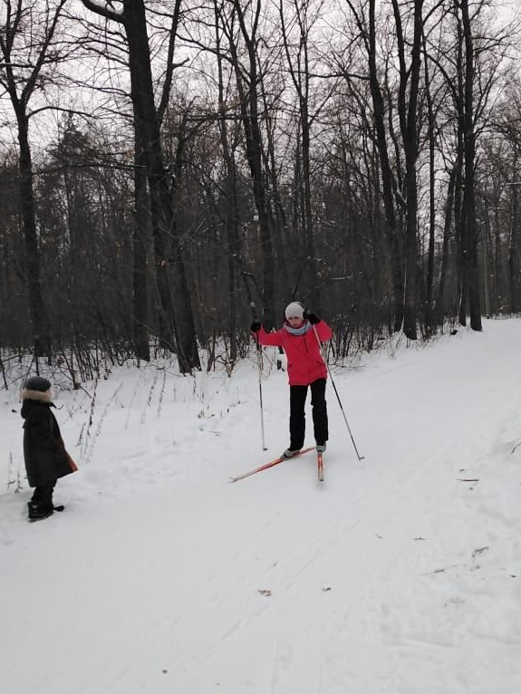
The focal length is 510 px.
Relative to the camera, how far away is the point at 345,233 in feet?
56.4

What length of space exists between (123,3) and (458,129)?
647 inches

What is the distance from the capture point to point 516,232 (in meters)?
45.9

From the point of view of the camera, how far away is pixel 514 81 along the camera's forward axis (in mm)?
29658

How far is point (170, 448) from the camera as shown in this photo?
23.5ft

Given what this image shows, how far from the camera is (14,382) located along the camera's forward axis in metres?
14.5

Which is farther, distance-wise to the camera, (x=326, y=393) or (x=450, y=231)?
(x=450, y=231)

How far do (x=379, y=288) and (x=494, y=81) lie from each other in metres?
16.9

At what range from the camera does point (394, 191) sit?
22373 mm

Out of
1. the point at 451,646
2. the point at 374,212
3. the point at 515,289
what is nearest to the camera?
the point at 451,646

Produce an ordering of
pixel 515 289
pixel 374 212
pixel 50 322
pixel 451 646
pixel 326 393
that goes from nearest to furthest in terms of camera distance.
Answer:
pixel 451 646 → pixel 326 393 → pixel 50 322 → pixel 374 212 → pixel 515 289

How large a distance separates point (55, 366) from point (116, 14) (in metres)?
8.66

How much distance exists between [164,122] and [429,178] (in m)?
18.6

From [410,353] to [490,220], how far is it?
107 feet

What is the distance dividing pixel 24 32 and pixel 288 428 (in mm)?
11008

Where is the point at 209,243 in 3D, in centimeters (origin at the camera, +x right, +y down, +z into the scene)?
(-134, -277, 1406)

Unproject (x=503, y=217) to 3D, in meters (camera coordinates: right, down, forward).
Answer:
(20.77, -11.00, 43.23)

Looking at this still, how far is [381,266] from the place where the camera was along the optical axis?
16268 mm

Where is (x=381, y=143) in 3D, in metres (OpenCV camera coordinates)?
(4.33, -7.19, 18.37)

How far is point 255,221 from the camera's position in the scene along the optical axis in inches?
566

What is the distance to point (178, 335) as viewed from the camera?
12.4m

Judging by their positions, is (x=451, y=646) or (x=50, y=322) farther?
(x=50, y=322)

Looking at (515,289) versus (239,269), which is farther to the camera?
(515,289)
